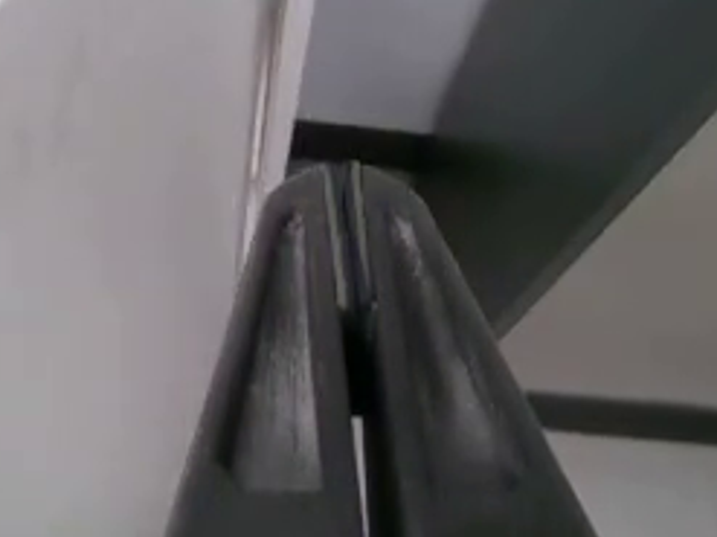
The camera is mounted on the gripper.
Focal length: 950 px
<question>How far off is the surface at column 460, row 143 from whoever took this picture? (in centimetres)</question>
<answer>86.5 cm</answer>
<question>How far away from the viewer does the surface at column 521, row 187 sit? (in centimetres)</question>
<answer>67.4 cm</answer>
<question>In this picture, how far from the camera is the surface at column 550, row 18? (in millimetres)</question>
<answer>644 mm</answer>
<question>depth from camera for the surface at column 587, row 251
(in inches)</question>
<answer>22.3 in</answer>
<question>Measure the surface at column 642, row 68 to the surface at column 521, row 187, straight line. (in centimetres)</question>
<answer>19.5 cm</answer>
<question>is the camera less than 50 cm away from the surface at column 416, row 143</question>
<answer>No</answer>
